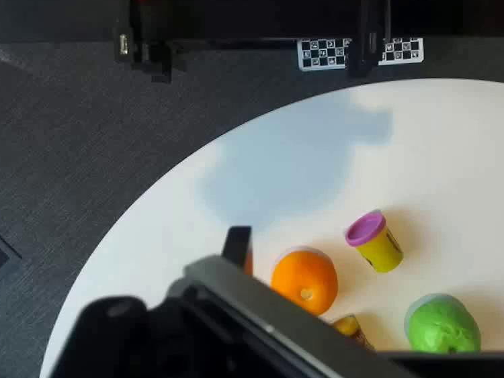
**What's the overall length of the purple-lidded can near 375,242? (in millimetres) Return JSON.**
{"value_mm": 68}

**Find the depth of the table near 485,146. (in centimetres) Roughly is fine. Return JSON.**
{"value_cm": 56}

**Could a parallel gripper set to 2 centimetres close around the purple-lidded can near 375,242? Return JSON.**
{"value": false}

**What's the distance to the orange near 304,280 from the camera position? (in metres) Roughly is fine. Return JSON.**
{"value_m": 0.54}

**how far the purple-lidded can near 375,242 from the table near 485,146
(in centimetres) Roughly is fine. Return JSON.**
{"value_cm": 17}

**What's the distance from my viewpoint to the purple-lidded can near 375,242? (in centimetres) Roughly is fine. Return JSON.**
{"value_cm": 53}

